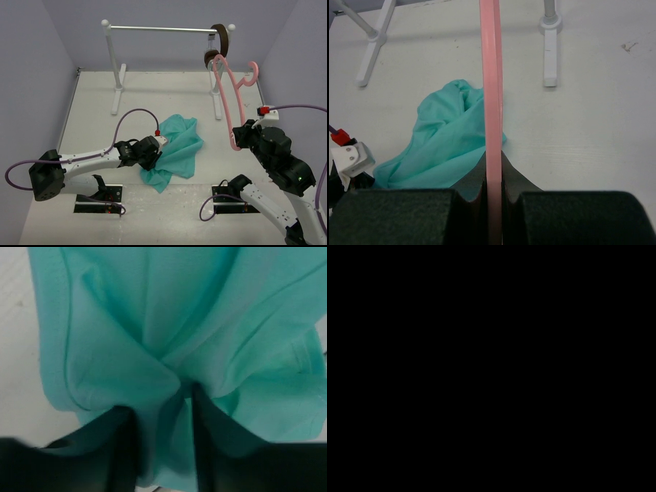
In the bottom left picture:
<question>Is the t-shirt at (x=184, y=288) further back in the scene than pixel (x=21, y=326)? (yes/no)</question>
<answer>No.</answer>
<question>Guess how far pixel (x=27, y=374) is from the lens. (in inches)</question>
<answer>Roughly 7.4 in.</answer>
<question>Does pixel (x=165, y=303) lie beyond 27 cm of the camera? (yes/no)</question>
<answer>No.</answer>
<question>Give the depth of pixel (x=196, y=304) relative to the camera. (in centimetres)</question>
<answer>Roughly 12.8 cm.</answer>
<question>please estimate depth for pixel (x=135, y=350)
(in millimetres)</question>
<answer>Roughly 124 mm.</answer>
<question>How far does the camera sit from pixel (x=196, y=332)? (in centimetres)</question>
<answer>Roughly 12.8 cm.</answer>
